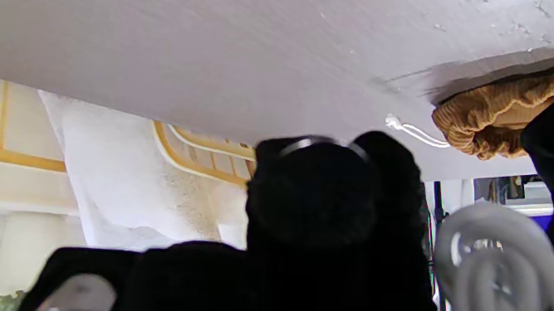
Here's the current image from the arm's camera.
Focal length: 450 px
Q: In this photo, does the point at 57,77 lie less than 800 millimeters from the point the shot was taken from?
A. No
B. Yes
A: B.
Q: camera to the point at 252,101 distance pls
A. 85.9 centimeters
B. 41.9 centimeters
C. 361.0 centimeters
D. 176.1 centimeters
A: B.
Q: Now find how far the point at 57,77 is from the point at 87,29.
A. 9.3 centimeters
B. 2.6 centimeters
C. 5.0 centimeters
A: A.
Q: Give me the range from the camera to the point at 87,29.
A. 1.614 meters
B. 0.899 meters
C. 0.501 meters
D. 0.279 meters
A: D.
